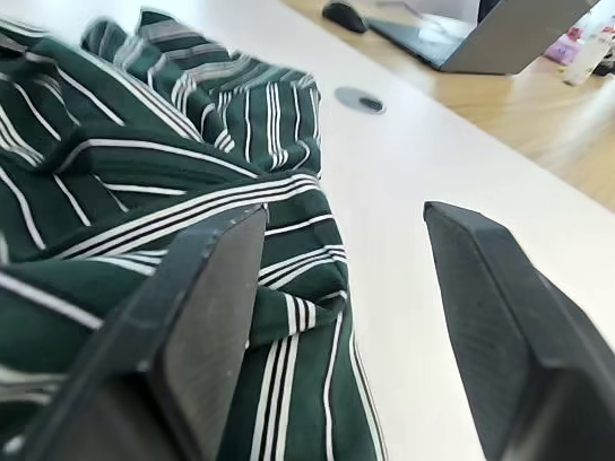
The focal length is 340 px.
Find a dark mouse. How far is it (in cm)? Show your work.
Location: (344, 16)
Endpoints: (325, 4), (368, 26)
Size in pixels = sqrt((368 - 325)**2 + (26 - 4)**2) = 48 px
True size ~ 8.6 cm
Distance = focal length * true size / size in pixels = 340 * 8.6 / 48 = 60.9 cm
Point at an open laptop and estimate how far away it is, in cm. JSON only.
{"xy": [513, 25], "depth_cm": 59.9}
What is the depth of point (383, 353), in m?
0.154
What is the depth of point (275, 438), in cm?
11.0
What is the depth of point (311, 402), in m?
0.120
